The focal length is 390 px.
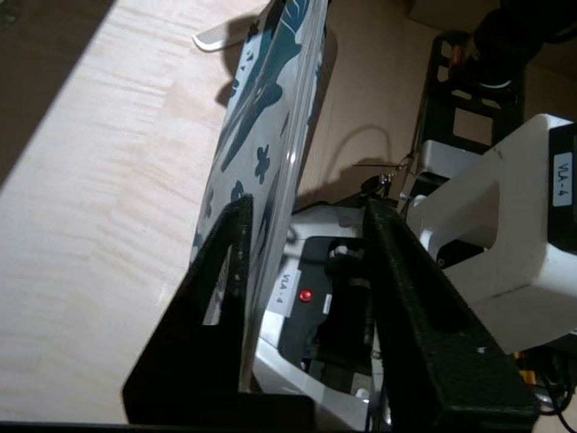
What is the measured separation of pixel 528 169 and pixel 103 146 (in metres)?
0.33

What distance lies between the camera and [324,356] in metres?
0.82

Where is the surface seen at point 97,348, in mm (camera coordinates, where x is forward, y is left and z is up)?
(255, 128, -89)

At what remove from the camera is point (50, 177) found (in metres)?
0.28

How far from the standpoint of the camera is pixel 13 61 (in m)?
0.31

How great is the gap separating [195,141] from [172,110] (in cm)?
3.4

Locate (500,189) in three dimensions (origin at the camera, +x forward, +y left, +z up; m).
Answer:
(0.322, -0.174, 0.022)

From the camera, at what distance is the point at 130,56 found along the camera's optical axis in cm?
33.3

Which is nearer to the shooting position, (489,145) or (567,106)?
(489,145)

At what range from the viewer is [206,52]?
351 millimetres

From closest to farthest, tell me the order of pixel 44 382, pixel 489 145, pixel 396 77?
pixel 44 382 → pixel 489 145 → pixel 396 77

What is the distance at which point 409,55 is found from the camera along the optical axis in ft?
4.76

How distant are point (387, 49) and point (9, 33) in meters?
1.35

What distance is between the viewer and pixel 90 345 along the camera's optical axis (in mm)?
255

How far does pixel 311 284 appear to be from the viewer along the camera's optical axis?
2.762ft

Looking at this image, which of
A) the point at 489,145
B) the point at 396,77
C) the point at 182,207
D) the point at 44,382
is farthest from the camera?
the point at 396,77

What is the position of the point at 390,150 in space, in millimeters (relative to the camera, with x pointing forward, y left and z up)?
(1317, -343, 222)

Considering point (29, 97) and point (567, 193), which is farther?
point (29, 97)

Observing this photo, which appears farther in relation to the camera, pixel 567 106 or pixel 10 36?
pixel 567 106

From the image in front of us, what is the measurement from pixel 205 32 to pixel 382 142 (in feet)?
3.42

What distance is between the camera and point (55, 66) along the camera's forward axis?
315 millimetres

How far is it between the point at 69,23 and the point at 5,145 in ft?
0.41

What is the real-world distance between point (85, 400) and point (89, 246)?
0.10m
